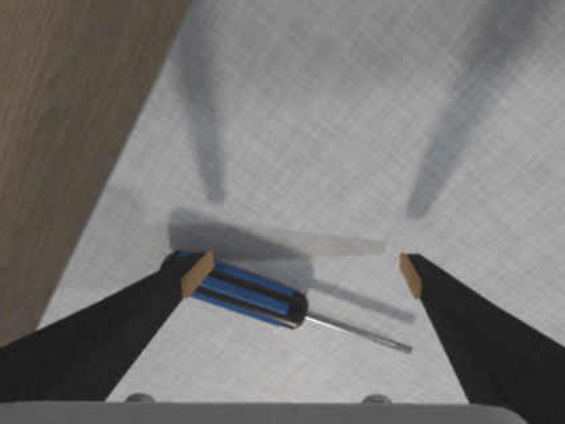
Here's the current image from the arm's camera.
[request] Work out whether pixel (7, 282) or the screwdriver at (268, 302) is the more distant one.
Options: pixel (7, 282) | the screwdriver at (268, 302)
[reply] pixel (7, 282)
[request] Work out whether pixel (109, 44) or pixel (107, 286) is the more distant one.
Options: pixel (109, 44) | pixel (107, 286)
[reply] pixel (109, 44)
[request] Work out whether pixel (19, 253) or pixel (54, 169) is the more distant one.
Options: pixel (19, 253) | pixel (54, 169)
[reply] pixel (19, 253)
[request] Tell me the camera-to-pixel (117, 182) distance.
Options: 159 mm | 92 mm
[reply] 159 mm
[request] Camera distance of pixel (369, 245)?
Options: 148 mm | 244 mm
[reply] 148 mm
